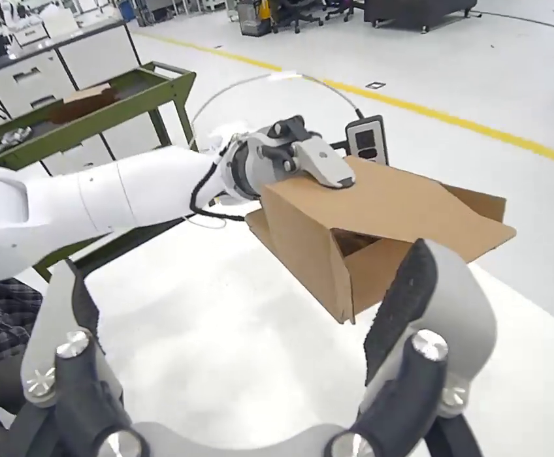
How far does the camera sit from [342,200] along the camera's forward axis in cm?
19.9

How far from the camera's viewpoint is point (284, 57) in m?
3.31

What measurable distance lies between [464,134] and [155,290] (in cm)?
195.6

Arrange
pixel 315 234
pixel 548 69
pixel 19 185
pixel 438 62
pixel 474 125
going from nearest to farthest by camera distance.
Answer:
1. pixel 315 234
2. pixel 19 185
3. pixel 474 125
4. pixel 548 69
5. pixel 438 62

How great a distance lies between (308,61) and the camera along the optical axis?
10.350ft

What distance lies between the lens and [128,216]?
1.119ft

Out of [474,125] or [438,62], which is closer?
[474,125]

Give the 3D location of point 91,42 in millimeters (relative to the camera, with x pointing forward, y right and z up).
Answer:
(1263, -791, 793)

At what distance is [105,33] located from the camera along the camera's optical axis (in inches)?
50.51

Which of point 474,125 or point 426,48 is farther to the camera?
point 426,48

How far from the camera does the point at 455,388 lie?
0.256ft

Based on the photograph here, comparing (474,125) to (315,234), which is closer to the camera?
(315,234)

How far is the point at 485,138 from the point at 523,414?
184.4 cm

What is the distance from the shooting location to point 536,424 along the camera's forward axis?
35.1 centimetres

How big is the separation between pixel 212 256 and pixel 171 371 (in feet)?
0.76

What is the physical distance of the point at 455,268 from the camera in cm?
8.9

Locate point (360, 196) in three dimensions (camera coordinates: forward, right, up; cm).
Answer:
(19.8, 4.9, 1.9)

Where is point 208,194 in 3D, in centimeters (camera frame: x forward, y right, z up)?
(34.9, -8.1, 3.7)

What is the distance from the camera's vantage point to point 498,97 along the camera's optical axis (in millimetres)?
2118

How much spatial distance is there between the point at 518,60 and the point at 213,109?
2423mm

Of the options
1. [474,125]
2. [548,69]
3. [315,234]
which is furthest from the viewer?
[548,69]

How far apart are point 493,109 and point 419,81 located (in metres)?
0.64

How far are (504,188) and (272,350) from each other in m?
1.55
